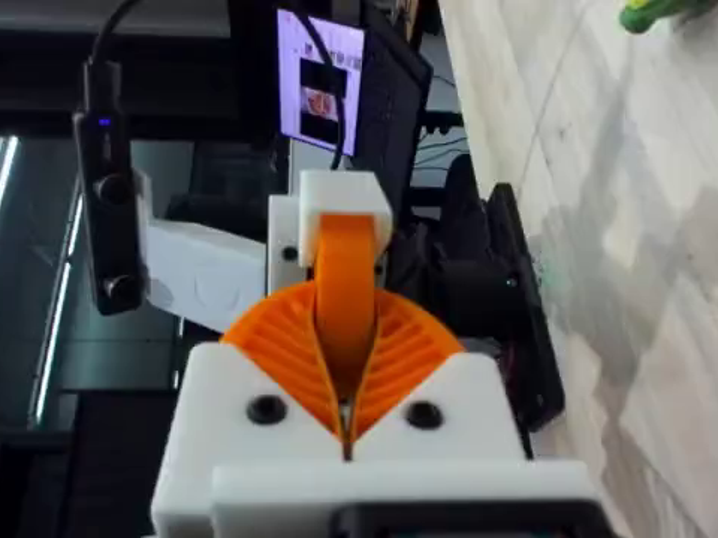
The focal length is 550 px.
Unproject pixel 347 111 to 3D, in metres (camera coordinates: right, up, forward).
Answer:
(-0.024, 0.330, 1.136)

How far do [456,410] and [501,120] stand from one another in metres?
0.427

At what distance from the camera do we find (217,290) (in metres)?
0.305

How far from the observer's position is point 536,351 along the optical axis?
0.397 metres

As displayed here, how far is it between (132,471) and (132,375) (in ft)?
4.261

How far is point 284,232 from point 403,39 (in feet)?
2.456

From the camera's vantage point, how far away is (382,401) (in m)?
0.123

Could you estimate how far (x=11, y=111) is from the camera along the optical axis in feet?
9.078

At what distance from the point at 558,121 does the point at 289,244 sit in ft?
0.770

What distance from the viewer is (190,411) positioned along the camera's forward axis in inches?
4.27

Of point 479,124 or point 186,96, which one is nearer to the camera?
point 479,124

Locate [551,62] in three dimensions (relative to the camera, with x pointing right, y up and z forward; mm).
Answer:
(139, 150, 401)

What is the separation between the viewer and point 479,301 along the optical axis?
415 millimetres

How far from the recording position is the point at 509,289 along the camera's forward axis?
0.422m

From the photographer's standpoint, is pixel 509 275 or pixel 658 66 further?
pixel 509 275

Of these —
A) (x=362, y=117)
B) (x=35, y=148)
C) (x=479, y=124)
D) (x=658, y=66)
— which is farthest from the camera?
(x=35, y=148)

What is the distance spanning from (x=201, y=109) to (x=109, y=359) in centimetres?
142.0

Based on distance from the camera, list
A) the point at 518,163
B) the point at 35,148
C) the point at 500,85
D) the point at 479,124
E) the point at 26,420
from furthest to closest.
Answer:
the point at 35,148
the point at 26,420
the point at 479,124
the point at 500,85
the point at 518,163

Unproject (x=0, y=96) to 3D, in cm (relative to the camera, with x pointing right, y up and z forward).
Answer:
(-188.5, 91.1, 277.6)

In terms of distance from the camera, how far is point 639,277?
29.8 centimetres

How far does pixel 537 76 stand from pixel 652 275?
202mm

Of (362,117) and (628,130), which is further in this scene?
(362,117)

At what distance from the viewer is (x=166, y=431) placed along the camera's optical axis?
69.81 inches
